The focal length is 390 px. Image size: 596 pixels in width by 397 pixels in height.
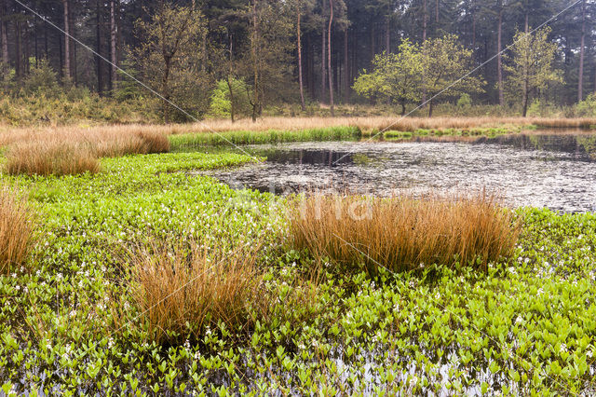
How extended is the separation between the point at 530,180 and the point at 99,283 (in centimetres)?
1060

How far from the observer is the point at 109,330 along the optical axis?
10.3 feet

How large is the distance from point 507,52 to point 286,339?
71.9 meters

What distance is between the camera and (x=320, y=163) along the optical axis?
14406 millimetres

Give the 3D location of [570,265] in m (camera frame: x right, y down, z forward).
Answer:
(3.27, 0.80, 4.71)

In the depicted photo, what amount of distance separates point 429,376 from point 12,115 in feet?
112

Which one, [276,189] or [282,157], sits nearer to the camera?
[276,189]

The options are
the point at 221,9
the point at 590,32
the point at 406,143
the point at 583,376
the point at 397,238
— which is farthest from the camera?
the point at 590,32

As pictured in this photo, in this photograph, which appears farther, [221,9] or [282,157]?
[221,9]

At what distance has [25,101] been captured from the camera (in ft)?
103

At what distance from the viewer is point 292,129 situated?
24.9 metres

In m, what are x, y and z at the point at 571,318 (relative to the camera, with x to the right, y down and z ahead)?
(2.27, 1.00, 3.27)

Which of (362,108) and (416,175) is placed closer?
(416,175)

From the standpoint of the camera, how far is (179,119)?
98.4 feet

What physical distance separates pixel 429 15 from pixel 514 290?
198 feet

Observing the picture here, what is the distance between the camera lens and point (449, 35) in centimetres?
4666

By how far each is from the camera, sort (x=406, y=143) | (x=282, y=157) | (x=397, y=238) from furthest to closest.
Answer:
(x=406, y=143) > (x=282, y=157) > (x=397, y=238)

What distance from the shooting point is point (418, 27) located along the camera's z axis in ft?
192

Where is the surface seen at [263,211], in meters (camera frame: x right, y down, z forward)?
(-0.61, 0.22, 6.88)

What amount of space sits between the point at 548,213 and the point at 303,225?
4382mm

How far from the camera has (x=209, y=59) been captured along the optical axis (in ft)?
137

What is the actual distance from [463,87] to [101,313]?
55.3m

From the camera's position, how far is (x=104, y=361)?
2.81m
